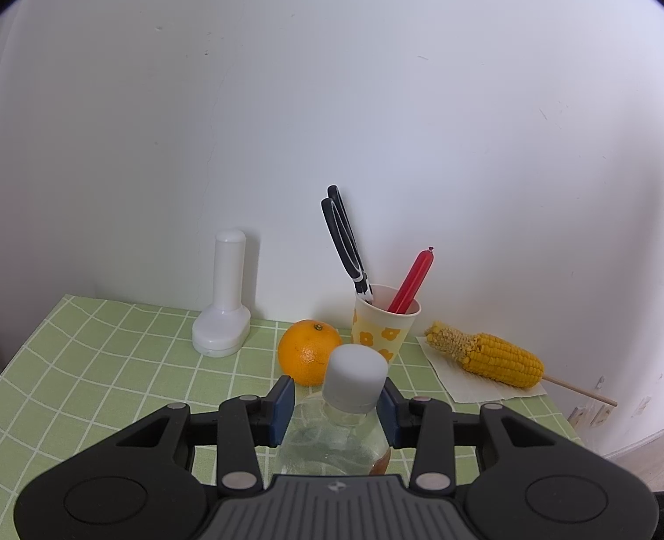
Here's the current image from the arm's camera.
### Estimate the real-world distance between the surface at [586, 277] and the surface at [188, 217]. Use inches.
~22.8 in

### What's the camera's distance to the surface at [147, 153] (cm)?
~33.0 cm

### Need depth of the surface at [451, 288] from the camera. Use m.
~0.407 m

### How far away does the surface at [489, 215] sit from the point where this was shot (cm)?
~37.4 cm

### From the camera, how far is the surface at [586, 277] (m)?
~0.406 m

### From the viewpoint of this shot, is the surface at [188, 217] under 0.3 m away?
no

